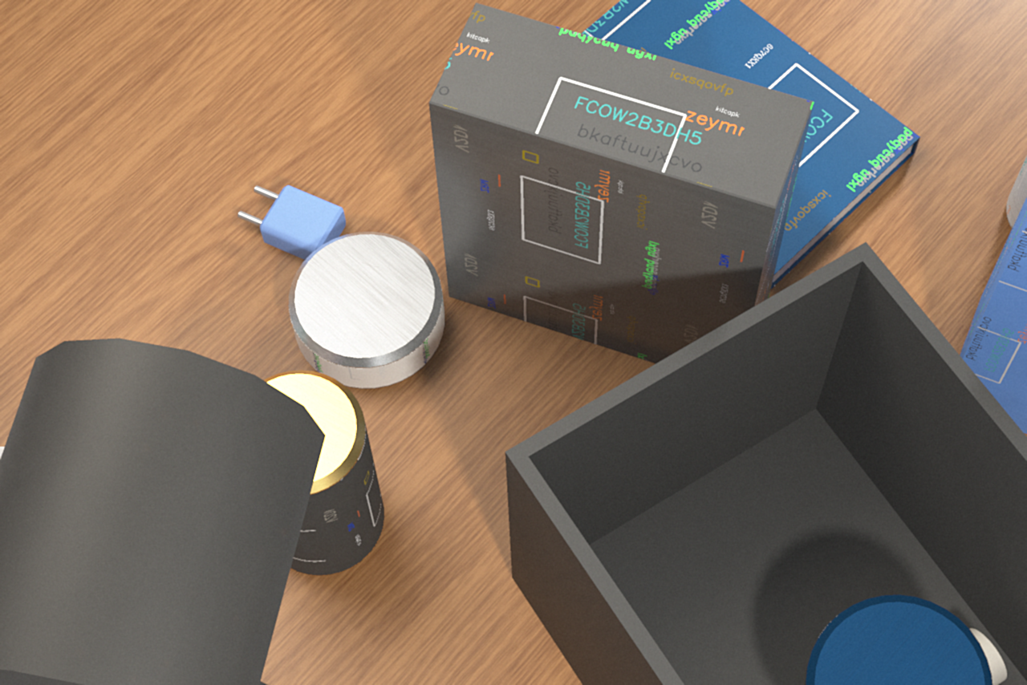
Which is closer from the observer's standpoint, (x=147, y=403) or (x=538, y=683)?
(x=147, y=403)

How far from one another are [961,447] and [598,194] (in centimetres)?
21.0

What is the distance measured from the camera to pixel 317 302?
0.996 meters

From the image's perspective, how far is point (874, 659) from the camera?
2.751 feet

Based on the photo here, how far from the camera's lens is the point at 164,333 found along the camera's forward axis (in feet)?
3.376

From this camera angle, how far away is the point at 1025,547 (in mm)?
848

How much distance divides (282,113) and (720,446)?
344 millimetres

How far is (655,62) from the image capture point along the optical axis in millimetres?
867

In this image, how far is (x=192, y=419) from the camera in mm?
467

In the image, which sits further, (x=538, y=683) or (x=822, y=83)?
(x=822, y=83)

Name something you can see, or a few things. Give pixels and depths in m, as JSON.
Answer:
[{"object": "can", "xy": [367, 310], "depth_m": 0.994}, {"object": "box", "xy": [608, 184], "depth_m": 0.865}]

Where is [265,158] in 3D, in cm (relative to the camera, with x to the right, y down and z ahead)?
(-14.8, -11.0, 108.0)

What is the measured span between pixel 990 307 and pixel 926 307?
130 millimetres

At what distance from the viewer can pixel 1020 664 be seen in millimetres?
924

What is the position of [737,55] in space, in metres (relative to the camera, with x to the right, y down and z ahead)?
(0.134, -0.172, 1.085)

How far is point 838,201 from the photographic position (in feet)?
3.408

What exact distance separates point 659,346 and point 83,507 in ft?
1.881

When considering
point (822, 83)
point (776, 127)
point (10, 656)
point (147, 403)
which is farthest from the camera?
point (822, 83)
